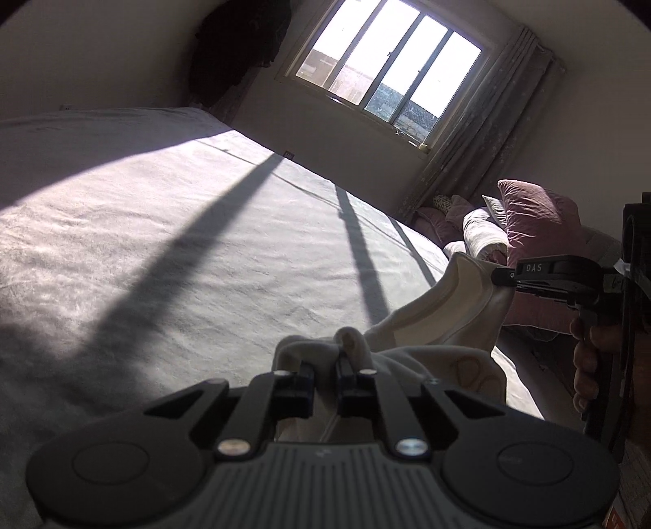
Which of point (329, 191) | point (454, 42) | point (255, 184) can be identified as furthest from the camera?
point (454, 42)

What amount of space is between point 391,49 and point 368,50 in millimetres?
205

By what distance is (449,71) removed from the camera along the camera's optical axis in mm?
2028

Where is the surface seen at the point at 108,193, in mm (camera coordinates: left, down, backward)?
(366, -160, -405)

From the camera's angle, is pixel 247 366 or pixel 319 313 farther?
pixel 319 313

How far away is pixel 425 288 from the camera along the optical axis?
0.858 m

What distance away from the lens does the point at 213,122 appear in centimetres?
129.0

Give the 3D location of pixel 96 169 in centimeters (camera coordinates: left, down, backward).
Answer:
(44.4, -23.1, -43.8)

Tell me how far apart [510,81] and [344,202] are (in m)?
2.055

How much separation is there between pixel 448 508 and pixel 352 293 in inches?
21.25

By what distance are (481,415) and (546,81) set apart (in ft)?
10.138

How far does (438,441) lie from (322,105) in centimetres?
261.5

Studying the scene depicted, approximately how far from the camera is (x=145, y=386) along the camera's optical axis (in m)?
0.220

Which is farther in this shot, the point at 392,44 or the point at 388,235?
the point at 392,44

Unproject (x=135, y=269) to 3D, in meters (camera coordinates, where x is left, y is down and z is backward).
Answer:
(0.230, -0.021, -0.322)

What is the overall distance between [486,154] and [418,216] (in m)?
0.822

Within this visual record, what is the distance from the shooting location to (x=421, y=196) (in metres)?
2.272

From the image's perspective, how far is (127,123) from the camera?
730 millimetres

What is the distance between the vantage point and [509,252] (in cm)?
91.0

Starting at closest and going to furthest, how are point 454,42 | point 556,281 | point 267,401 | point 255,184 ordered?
point 267,401
point 556,281
point 255,184
point 454,42

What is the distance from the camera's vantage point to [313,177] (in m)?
1.350

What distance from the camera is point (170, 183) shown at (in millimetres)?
562

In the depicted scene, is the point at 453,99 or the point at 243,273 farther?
the point at 453,99
